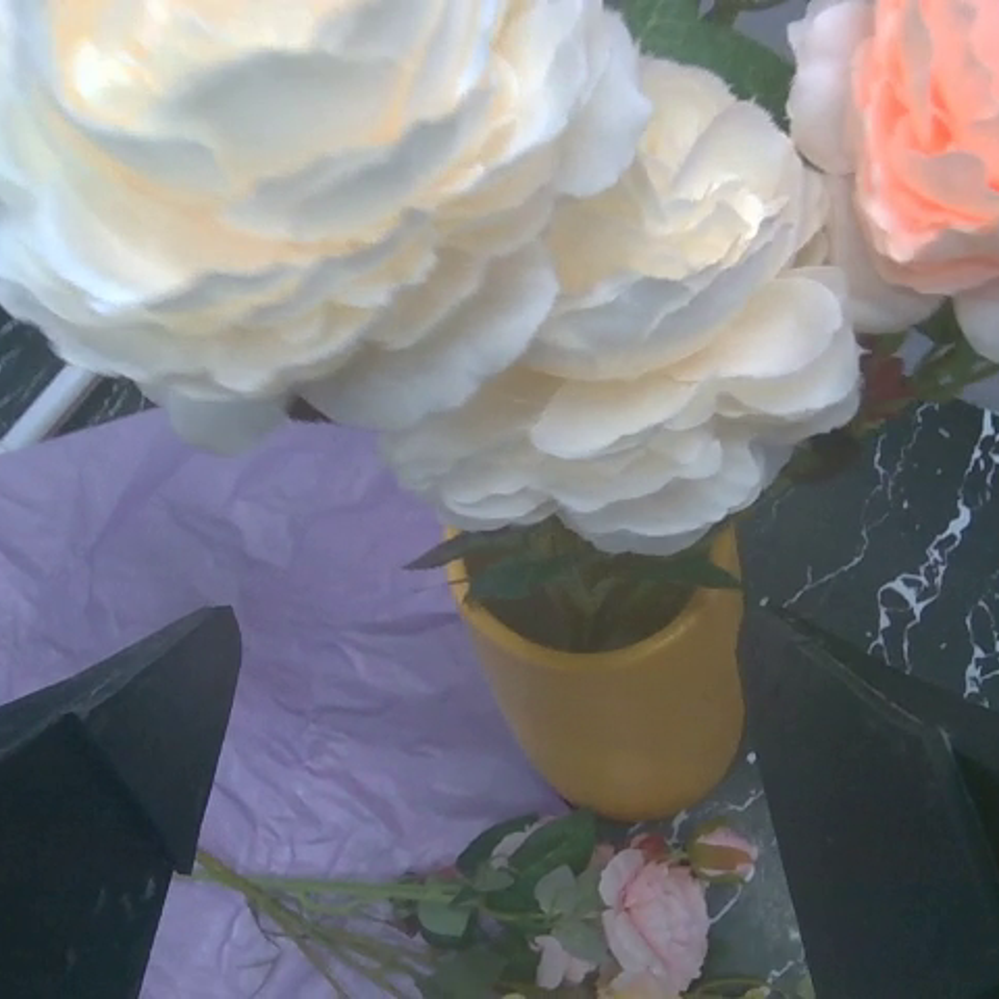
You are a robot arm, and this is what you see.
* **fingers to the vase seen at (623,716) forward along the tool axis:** 56 mm
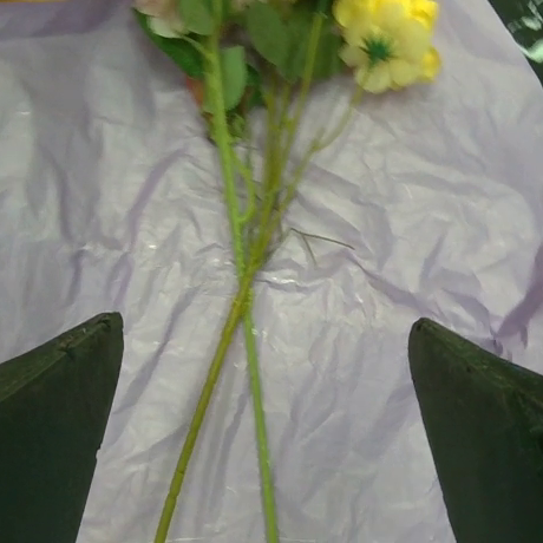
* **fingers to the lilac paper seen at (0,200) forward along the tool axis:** 118 mm
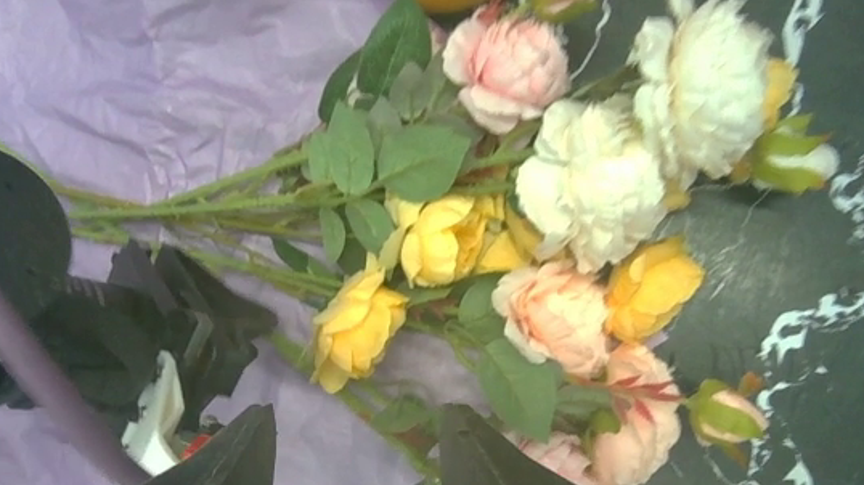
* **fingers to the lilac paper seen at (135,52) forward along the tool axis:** 328 mm
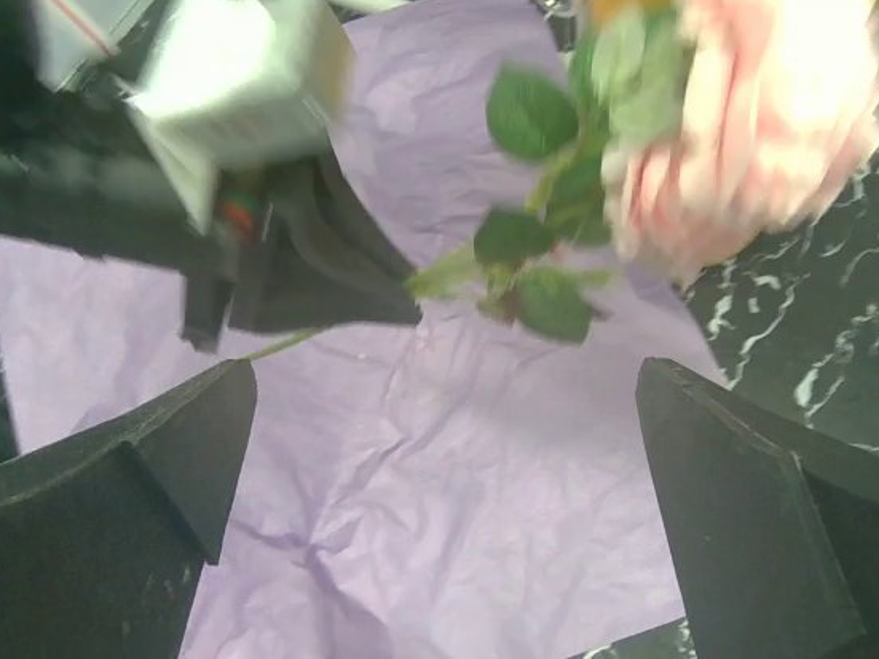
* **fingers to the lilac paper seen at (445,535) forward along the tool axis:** 88 mm
